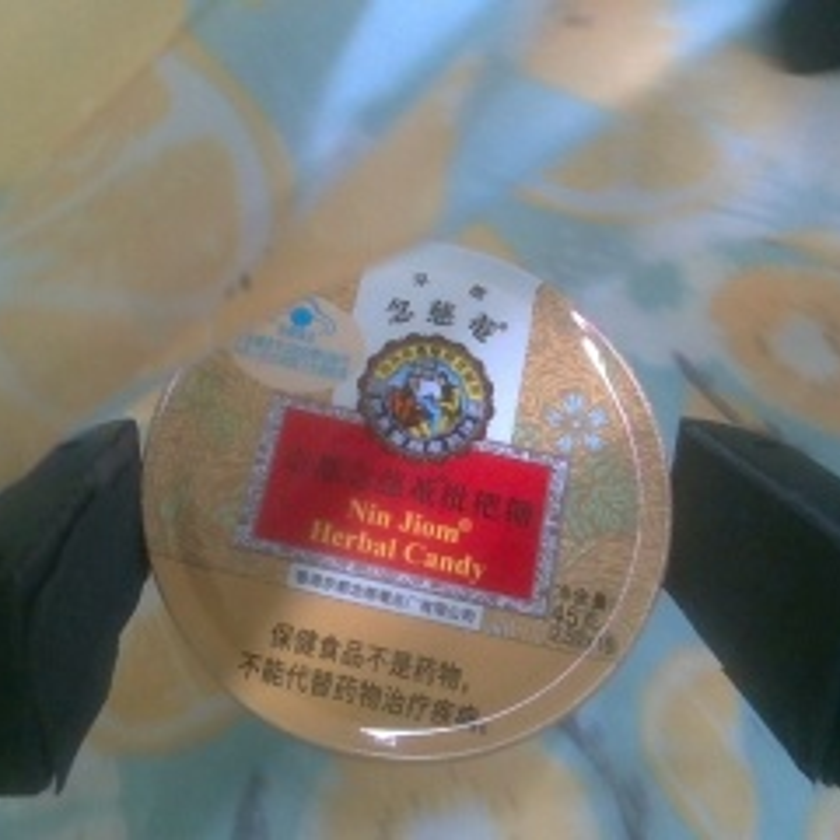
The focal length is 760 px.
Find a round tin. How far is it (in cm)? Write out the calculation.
Pixel: (407, 488)
Opposite edges: (197, 649), (635, 386)
Size in pixels = sqrt((635 - 197)^2 + (649 - 386)^2) = 511 px
True size ≈ 5.7 cm
Depth = focal length * true size / size in pixels = 760 * 5.7 / 511 = 8.5 cm
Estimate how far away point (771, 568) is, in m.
0.079
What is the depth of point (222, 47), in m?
0.196
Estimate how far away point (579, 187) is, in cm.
18.3
